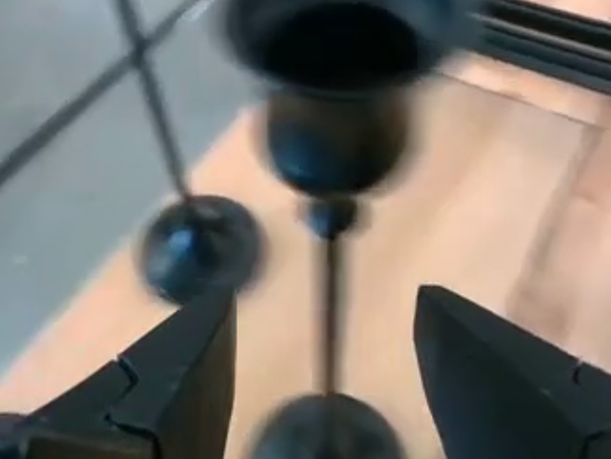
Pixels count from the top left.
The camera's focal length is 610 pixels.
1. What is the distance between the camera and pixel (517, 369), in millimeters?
About 74 millimeters
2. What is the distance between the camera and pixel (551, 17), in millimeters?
About 641 millimeters
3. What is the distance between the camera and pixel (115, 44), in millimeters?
About 2020 millimeters
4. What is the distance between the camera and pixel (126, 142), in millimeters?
About 1749 millimeters
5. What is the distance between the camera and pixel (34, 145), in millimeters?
About 1754 millimeters
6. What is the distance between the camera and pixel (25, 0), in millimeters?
About 2183 millimeters
